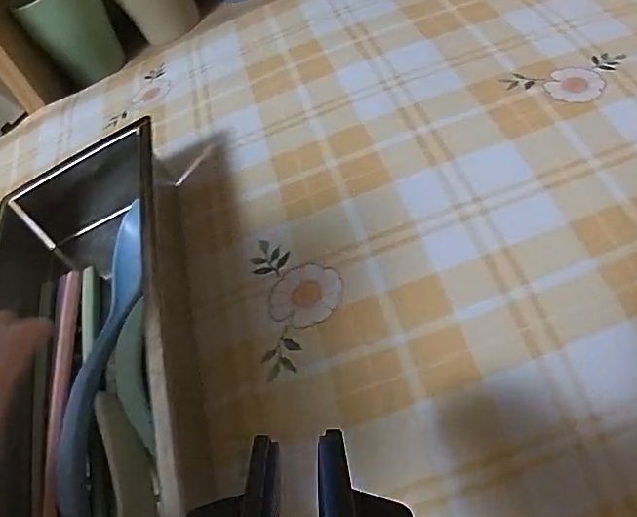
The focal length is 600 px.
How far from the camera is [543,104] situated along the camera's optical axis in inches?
10.46

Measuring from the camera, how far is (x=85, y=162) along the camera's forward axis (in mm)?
288

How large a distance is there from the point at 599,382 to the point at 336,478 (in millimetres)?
117

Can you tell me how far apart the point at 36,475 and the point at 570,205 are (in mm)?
239

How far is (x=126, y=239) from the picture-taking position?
26.2 centimetres

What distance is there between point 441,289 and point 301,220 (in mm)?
74

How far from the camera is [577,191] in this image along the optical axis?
0.228 m

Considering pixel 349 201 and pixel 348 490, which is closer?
pixel 348 490

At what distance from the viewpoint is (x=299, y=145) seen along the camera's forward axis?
0.300m

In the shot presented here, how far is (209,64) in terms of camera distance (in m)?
0.388

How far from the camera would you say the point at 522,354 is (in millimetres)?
193

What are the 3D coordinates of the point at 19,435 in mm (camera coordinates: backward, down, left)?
(-218, 71, 123)

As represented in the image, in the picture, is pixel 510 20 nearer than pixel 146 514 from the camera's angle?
No

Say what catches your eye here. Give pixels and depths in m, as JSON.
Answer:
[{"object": "tray", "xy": [70, 198], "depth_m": 0.300}]

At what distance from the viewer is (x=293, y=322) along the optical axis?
9.08 inches

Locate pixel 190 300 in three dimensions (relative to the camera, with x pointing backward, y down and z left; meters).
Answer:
(-0.255, 0.018, 0.055)

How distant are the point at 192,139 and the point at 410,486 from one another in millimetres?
233

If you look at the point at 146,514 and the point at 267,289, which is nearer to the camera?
the point at 146,514
